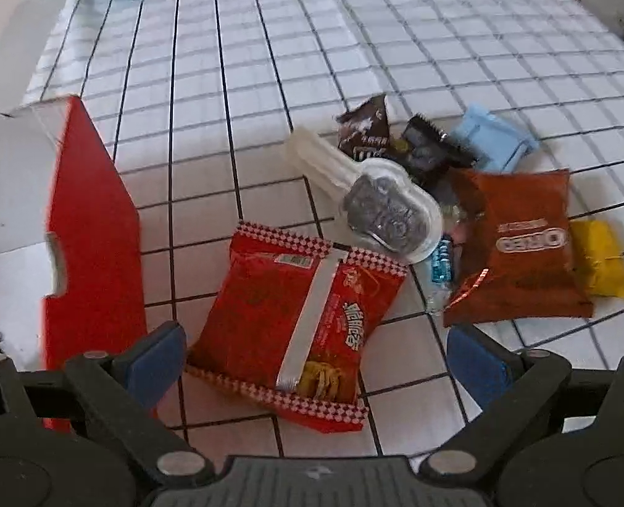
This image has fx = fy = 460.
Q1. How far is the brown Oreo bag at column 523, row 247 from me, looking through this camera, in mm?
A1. I'd say 225 millimetres.

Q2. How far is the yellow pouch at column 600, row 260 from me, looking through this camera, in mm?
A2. I'd say 238 millimetres.

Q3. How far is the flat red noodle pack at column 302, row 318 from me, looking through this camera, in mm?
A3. I'd say 221 millimetres.

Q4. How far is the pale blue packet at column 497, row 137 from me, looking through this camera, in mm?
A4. I'd say 297 millimetres.

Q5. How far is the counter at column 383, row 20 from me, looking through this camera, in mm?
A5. I'd say 429 millimetres.

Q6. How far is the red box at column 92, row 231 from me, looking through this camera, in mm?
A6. I'd say 202 millimetres.

